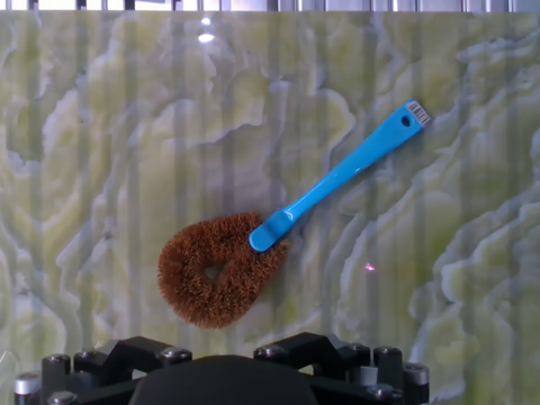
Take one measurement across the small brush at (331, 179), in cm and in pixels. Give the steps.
Physical size ≈ 18.1 cm
Edge pixels: (250, 243), (422, 109)
Size in the image = √((422 - 250)² + (243 - 109)²) = 218 px
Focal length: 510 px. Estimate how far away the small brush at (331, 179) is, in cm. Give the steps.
Distance from the camera = focal length × physical size / size in the image = 510 × 18.1 / 218 = 42.3 cm
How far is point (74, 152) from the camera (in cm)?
42.4
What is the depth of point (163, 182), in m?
0.425
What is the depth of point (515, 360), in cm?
43.2
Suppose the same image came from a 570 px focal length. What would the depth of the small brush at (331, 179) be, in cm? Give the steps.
Distance from the camera = focal length × physical size / size in the image = 570 × 18.1 / 218 = 47.3 cm
